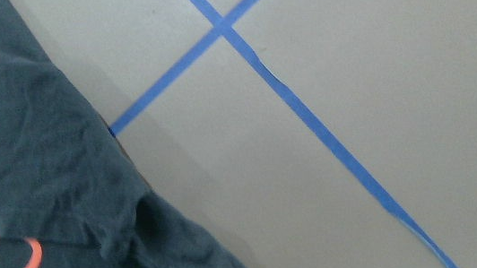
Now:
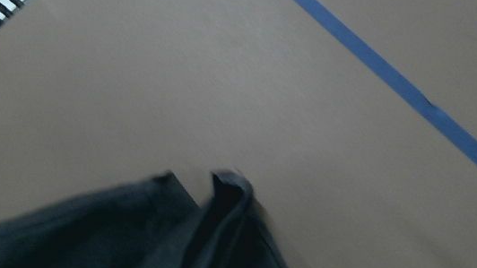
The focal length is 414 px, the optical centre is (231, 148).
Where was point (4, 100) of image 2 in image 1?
out of view
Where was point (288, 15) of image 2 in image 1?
out of view
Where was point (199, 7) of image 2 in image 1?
out of view
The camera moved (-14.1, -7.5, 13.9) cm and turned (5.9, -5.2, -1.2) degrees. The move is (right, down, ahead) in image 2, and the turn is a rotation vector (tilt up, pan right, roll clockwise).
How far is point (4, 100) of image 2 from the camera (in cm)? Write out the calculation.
Same point in image 1: out of view, so can't triangulate
Depth ≈ 31.3 cm
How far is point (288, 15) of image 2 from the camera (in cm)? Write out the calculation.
Same point in image 1: out of view, so can't triangulate
Depth ≈ 27.9 cm
